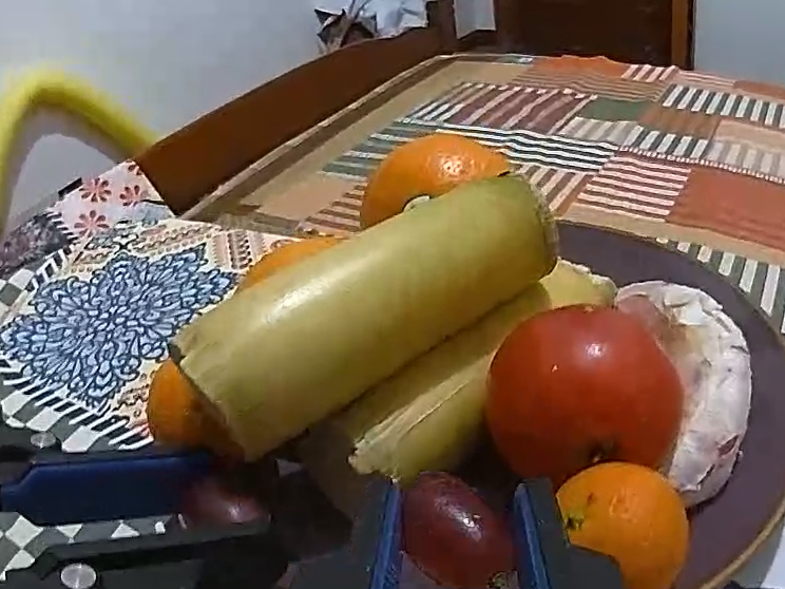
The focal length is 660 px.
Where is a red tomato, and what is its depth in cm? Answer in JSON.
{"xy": [584, 387], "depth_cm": 14.6}
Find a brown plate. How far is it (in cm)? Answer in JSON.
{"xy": [730, 526], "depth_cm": 15.0}
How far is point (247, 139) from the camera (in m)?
0.897
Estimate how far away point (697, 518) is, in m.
0.159
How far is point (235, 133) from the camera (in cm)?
87.3
